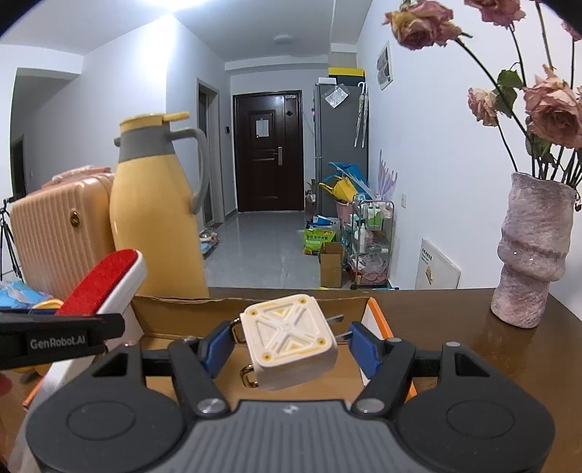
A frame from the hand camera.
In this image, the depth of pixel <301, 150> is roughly 14 feet.
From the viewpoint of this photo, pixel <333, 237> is 9 feet away.
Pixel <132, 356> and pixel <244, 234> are 12 feet apart.
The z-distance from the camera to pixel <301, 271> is 8 feet.
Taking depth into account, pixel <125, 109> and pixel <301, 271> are 8 feet apart.
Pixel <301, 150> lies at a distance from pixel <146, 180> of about 14 feet.
